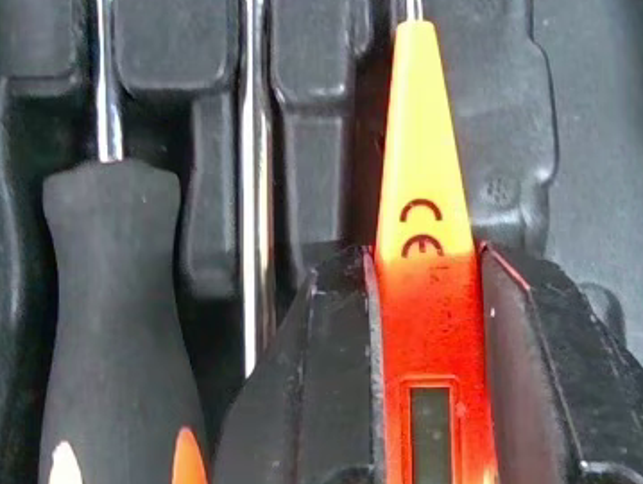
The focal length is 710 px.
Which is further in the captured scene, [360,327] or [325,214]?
[325,214]

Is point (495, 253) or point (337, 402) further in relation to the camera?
point (495, 253)

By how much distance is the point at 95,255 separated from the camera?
3.96 inches

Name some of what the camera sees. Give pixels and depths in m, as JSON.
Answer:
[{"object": "slim all-orange screwdriver", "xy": [425, 339], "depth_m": 0.094}]

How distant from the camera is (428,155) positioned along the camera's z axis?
0.321ft

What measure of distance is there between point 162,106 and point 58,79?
1.5 cm

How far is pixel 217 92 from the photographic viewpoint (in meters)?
0.107

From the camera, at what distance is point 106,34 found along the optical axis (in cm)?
10.7

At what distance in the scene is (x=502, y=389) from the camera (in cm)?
8.4

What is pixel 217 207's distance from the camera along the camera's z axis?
4.17 inches

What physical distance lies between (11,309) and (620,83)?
106 millimetres

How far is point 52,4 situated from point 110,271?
0.135 feet

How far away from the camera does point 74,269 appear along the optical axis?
10.1 cm

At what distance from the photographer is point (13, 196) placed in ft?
0.339

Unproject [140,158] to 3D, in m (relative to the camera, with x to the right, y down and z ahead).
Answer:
(-0.027, -0.013, 0.109)

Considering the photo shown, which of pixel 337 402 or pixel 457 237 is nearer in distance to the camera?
pixel 337 402

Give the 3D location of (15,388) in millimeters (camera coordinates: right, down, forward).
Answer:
(-42, 20, 101)

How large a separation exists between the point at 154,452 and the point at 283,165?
0.146 feet
